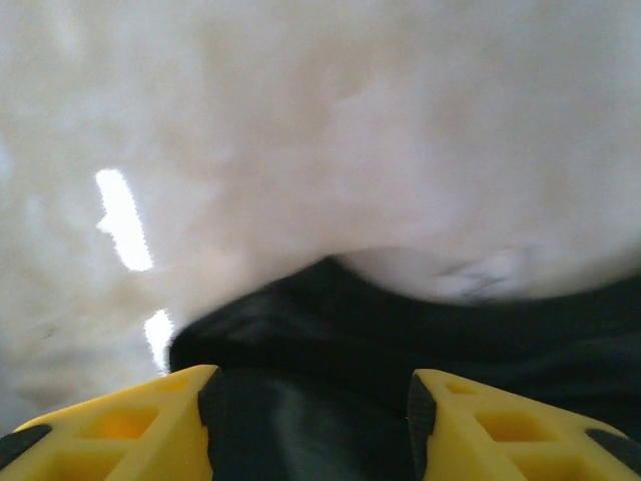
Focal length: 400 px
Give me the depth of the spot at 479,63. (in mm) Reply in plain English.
Roughly 132 mm from the viewpoint.
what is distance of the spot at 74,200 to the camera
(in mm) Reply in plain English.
Roughly 130 mm from the viewpoint.
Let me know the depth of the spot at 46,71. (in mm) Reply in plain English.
Around 122 mm.
